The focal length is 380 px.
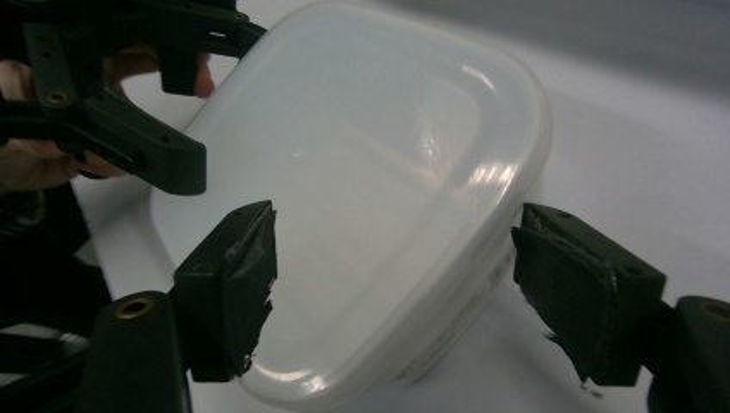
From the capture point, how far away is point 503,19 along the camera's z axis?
7.81 inches

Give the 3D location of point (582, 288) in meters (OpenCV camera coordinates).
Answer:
(0.043, 0.016, 0.073)

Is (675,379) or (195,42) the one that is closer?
(675,379)

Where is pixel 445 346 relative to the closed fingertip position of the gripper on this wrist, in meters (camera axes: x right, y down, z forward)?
(0.022, 0.047, 0.029)

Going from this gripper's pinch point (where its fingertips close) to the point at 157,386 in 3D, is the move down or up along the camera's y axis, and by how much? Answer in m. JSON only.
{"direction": "down", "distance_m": 0.018}

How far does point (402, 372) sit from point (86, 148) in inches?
5.28

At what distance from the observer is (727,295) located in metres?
0.115

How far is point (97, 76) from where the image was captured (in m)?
0.141

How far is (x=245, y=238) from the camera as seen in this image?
3.14 inches

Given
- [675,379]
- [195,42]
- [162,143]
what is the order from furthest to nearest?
[195,42], [162,143], [675,379]

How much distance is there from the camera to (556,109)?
16.4 centimetres

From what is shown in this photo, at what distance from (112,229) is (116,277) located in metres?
0.041

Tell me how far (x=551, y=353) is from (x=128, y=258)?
0.810 ft

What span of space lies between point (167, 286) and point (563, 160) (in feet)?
0.709

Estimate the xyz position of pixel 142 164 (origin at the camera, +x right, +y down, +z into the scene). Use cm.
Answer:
(-7.0, -1.3, 11.7)

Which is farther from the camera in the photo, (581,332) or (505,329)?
(505,329)

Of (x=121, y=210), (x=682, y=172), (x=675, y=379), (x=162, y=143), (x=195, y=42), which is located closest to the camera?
(x=675, y=379)

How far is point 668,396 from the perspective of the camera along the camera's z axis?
2.45 inches

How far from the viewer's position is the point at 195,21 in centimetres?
17.4

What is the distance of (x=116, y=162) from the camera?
0.392 feet

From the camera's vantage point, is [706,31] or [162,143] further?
[706,31]

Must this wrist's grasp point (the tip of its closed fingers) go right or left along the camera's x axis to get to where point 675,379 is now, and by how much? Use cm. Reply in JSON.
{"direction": "right", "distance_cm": 4.2}

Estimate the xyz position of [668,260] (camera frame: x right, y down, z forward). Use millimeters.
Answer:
(102, 18, 124)

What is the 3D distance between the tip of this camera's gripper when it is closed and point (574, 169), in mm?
87

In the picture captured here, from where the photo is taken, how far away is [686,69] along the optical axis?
0.485 feet

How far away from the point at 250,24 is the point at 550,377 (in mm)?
197

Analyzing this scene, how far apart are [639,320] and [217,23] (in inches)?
7.67
